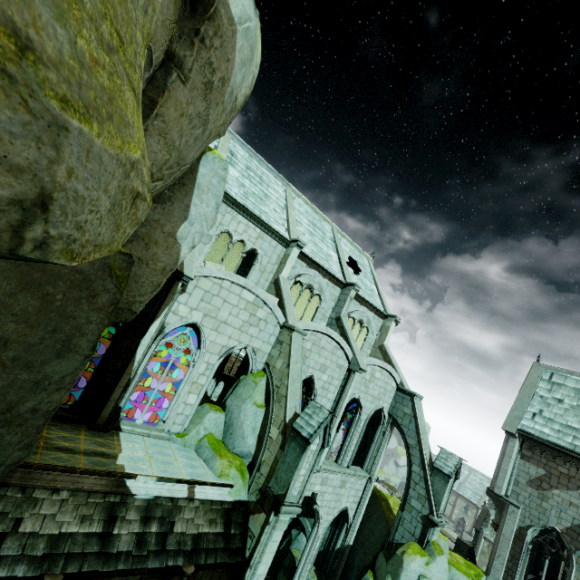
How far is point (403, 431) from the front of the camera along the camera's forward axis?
64.0 feet

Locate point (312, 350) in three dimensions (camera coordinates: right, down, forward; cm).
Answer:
(124, 338, 1625)

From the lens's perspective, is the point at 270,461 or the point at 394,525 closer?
the point at 270,461

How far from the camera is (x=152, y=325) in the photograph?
10906 millimetres

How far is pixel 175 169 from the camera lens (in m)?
6.66

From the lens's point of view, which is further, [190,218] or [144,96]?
[190,218]

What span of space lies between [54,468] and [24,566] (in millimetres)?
1939

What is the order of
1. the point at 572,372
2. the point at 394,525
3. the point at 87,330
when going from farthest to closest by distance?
the point at 572,372, the point at 394,525, the point at 87,330

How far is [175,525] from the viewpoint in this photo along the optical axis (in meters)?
9.20

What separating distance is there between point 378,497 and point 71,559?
19176mm

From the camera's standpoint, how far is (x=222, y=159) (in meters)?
8.34

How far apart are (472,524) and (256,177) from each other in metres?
81.5

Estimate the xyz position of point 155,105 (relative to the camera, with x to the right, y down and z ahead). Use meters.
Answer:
(-2.38, -3.26, 5.12)

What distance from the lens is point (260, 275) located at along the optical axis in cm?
1762

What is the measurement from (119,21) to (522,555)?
26.9 metres

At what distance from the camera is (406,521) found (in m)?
17.0

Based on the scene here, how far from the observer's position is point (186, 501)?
9.70m

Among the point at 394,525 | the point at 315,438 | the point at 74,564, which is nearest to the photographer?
the point at 74,564

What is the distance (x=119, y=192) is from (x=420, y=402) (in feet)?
75.3

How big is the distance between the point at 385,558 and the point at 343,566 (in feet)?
14.3

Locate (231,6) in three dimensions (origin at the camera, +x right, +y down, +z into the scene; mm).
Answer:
(-1191, -5772, 5910)

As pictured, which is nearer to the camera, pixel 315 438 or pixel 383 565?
pixel 315 438

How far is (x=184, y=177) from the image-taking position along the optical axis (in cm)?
747
